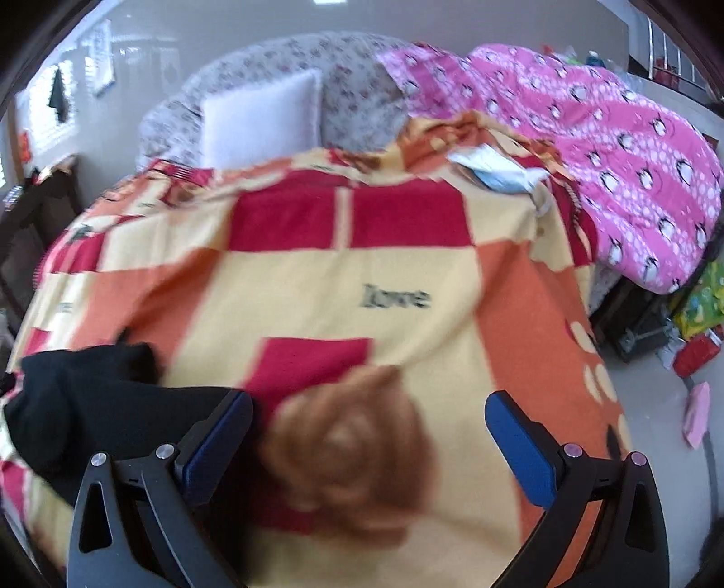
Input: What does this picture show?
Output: A gripper reaches toward a patterned blanket spread out in a room, with a black cloth lying on it and a white pillow and a pink penguin-print cover behind.
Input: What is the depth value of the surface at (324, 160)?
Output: about 550 mm
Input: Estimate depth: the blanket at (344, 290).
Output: about 238 mm
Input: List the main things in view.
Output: patterned blanket, black cloth, white pillow, floral backrest, pink penguin-print cover, pale blue crumpled item, gripper jaws
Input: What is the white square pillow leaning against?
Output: a floral-patterned backrest
